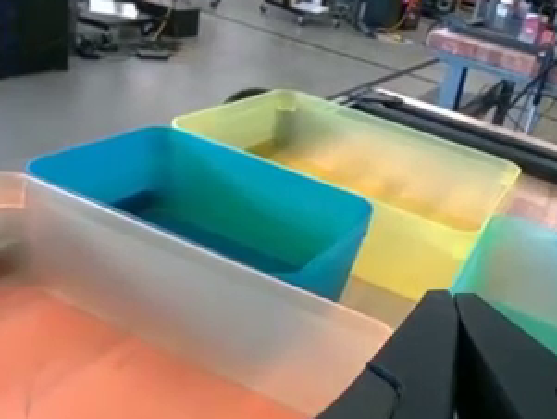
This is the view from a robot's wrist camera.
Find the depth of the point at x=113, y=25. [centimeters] The camera is 463.4 centimeters from the point at x=113, y=25.
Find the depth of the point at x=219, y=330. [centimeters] The camera is 34.2 centimeters from the point at x=219, y=330.
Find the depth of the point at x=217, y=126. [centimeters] The camera is 55.5 centimeters from the point at x=217, y=126.
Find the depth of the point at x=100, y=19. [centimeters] The camera is 462.7 centimeters from the point at x=100, y=19.
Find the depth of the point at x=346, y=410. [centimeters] The camera is 6.4 centimeters from the point at x=346, y=410.
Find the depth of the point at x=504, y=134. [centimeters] The camera is 83.3 centimeters from the point at x=504, y=134.
